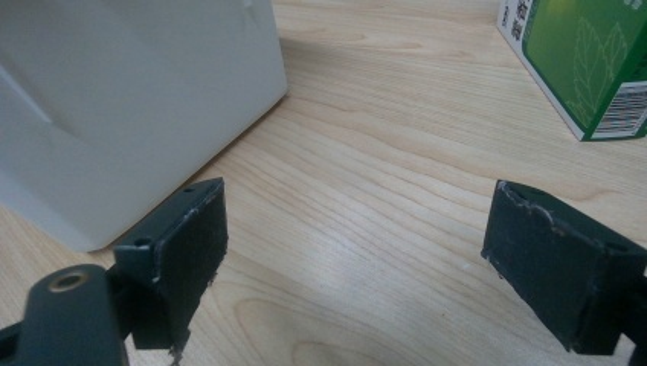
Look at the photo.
how about the spot at (324,292), is it farther than 7 cm from the camera
Answer:
yes
Estimate the distance from the camera to the spot at (473,46). Round it.
Answer:
25 cm
Okay, the spot at (571,72) versus the spot at (141,77): which one's closer to the camera?
Answer:
the spot at (141,77)
Give me the depth of the spot at (606,200). Round it.
Answer:
14 cm
What is the depth value of the spot at (559,301)? Round it.
Answer:
7 cm
How far away does the spot at (391,284) sit from the point where this was shot? Round it.
Answer:
13 cm
